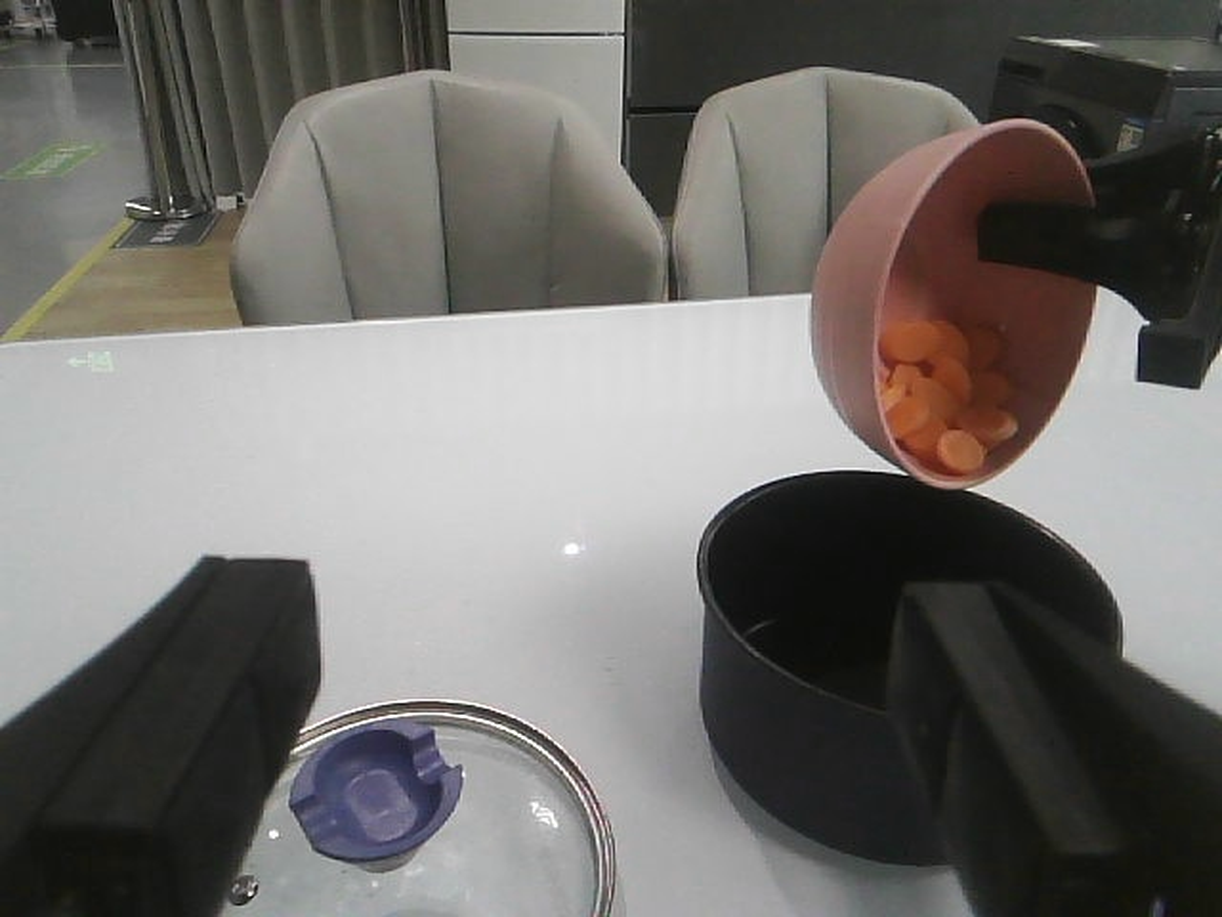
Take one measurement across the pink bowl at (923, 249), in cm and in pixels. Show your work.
Real size: about 13.0 cm
Edges: (877, 452), (1040, 125)
Apparent size = sqrt((1040 - 877)^2 + (452 - 125)^2) = 365 px
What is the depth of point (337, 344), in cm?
81.9
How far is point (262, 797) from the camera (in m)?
0.088
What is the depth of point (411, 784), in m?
0.350
